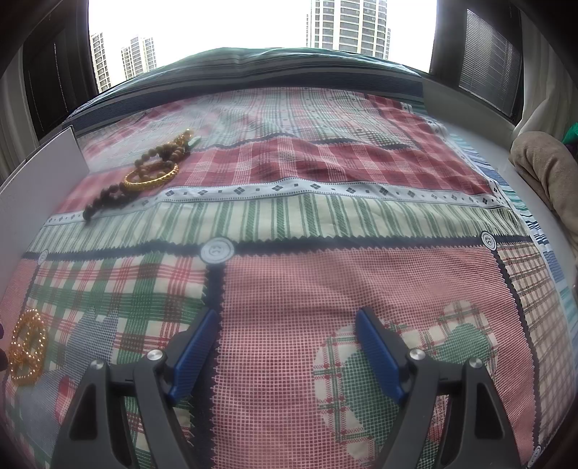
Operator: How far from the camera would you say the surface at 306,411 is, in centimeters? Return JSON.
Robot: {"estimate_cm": 8.5}
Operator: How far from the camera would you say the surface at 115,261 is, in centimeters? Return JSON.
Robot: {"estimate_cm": 14.2}
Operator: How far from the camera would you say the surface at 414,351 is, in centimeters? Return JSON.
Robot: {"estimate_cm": 7.1}
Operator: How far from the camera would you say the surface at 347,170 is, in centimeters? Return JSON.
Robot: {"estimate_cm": 21.0}
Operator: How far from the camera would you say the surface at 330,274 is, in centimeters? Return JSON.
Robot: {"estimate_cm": 13.6}
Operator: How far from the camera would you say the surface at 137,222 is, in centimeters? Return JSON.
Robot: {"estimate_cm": 17.0}
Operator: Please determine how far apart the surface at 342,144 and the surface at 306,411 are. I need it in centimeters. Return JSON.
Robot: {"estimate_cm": 28.0}
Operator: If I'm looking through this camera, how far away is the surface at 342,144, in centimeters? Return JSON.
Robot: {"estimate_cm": 25.6}
